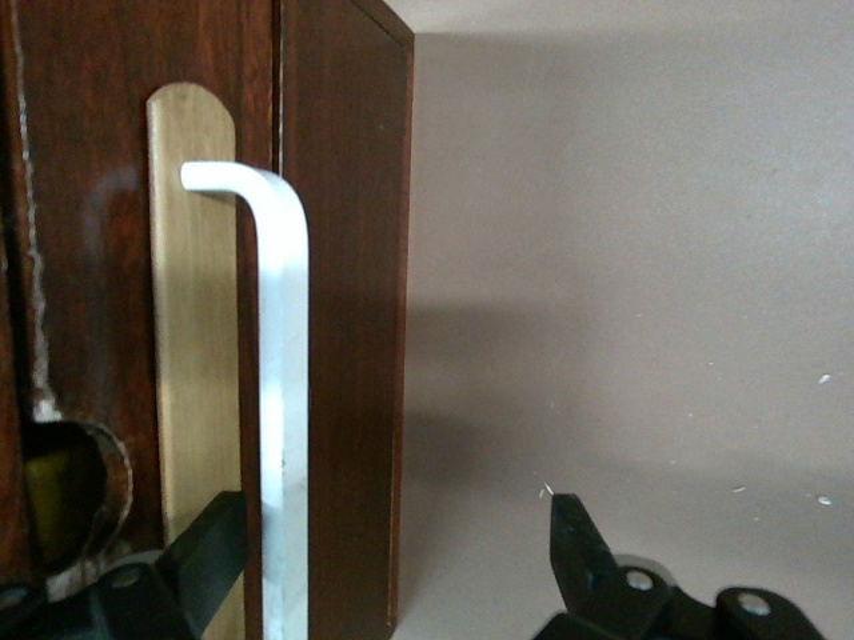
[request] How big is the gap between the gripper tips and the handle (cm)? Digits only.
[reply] 10.3
